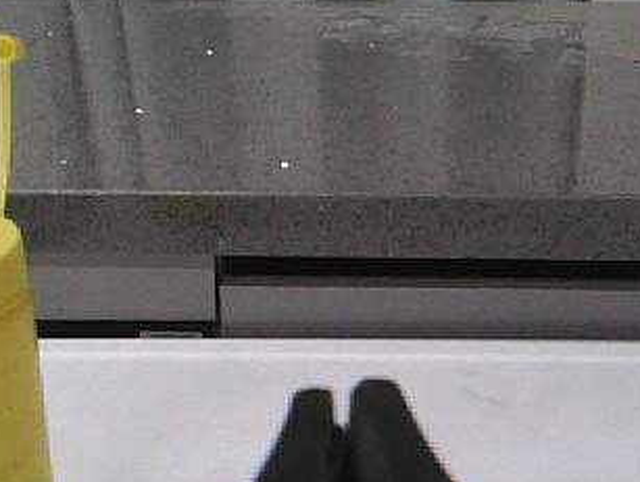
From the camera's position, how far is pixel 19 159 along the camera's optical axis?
64.0 centimetres

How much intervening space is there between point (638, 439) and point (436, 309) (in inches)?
5.76

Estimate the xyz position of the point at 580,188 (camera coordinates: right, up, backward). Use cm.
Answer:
(14.9, 3.0, -58.3)

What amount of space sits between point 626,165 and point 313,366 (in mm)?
225

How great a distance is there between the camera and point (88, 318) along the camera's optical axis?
637 millimetres

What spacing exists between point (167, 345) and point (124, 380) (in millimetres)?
42

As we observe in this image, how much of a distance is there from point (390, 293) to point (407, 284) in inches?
0.44

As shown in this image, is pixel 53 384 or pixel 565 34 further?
pixel 565 34

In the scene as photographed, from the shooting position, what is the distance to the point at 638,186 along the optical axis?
58.6cm

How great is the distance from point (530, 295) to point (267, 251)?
0.525 feet

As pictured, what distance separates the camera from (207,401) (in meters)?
0.564

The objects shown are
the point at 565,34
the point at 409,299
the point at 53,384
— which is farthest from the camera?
the point at 565,34

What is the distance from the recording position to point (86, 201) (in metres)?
0.589

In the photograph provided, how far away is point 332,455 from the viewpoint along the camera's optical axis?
3.77 inches

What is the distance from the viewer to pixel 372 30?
99.2cm

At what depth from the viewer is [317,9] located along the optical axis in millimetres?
1083

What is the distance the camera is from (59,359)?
1.987ft

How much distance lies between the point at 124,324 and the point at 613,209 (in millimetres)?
300

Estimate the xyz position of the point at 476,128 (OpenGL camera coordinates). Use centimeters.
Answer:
(10.6, 7.6, -69.0)

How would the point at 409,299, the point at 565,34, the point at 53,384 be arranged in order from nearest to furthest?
the point at 53,384 < the point at 409,299 < the point at 565,34

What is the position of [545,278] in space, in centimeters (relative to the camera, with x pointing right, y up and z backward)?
(13.8, -2.3, -62.8)

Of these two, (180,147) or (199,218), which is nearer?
(199,218)

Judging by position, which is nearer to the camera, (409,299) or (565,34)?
(409,299)
